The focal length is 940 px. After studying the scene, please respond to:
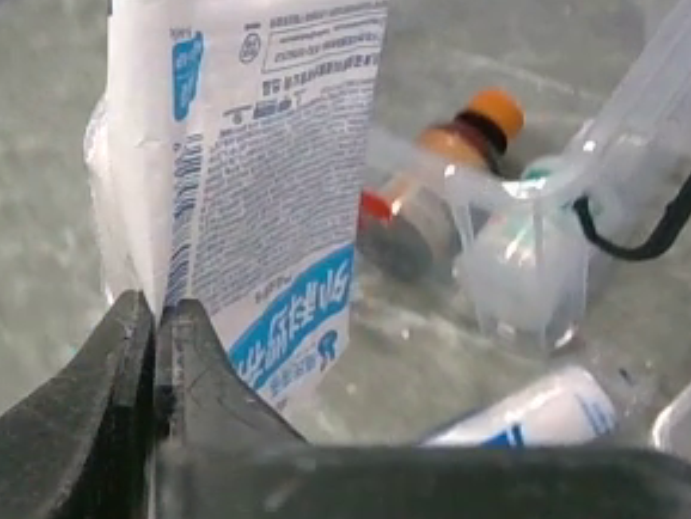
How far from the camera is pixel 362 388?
437 millimetres

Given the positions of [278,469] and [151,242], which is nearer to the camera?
[278,469]

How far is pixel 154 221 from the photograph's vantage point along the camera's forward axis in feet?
0.475

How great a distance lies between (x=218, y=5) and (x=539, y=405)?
27.8 cm

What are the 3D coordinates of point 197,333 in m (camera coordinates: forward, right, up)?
(0.123, -0.020, -0.010)

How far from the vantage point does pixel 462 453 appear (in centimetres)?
3.6

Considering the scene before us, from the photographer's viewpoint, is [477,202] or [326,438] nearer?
[477,202]

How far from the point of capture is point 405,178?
0.359 meters

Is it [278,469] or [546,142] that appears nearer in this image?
[278,469]

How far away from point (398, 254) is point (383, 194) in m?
0.045

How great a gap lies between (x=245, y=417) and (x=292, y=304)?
101mm

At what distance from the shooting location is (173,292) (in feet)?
0.509

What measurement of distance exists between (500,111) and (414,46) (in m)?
0.104

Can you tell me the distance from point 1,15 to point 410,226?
1.297 ft

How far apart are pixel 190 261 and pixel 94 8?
534 mm

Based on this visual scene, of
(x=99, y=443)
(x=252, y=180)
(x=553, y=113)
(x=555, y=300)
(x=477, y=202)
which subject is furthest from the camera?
(x=553, y=113)

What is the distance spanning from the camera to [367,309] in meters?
0.460

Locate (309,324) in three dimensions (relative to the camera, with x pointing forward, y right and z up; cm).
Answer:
(20.3, -0.8, -1.4)

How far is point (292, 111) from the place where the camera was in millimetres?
168

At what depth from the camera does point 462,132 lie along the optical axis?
0.455m

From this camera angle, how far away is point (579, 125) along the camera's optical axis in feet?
1.635

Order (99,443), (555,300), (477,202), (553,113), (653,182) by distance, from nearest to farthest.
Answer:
(99,443)
(477,202)
(555,300)
(653,182)
(553,113)

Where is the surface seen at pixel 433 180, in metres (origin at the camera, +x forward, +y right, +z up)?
(0.352, 0.031, 0.029)
